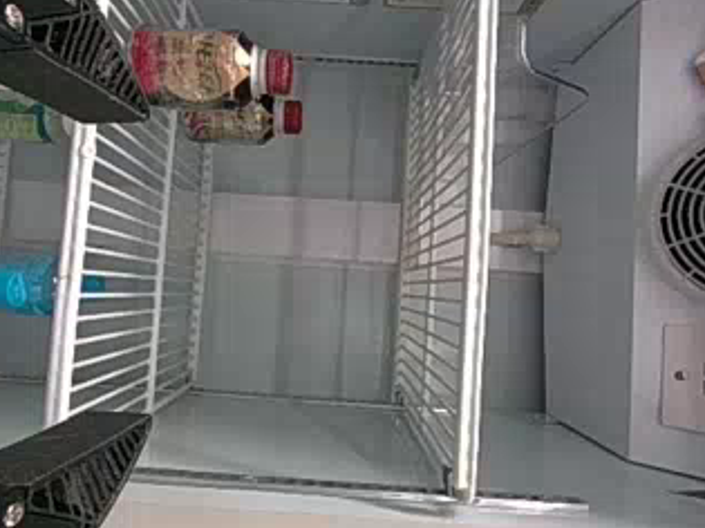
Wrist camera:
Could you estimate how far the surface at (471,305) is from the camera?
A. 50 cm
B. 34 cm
B. 34 cm
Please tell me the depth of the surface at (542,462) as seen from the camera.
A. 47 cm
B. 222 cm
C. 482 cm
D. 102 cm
A. 47 cm
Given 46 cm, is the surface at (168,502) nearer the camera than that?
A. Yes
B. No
A. Yes
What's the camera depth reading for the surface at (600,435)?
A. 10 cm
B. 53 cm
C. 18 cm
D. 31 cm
B. 53 cm
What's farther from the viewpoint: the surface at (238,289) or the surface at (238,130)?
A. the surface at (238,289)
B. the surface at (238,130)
A. the surface at (238,289)
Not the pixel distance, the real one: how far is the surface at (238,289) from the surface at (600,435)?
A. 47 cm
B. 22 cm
A. 47 cm
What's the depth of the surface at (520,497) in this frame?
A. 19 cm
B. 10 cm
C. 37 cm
C. 37 cm
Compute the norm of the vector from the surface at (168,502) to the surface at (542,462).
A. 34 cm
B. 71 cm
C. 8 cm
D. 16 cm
A. 34 cm
